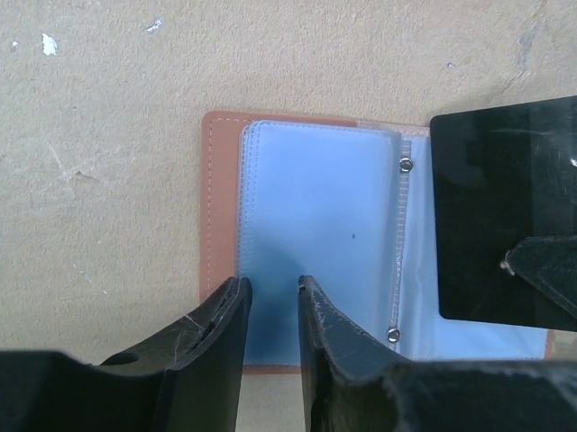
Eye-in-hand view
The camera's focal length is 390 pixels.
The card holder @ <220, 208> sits 5.9 inches from the camera.
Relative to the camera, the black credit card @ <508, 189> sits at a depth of 5.7 inches.
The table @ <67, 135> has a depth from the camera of 5.5 inches.
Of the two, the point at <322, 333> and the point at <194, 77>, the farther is the point at <194, 77>.
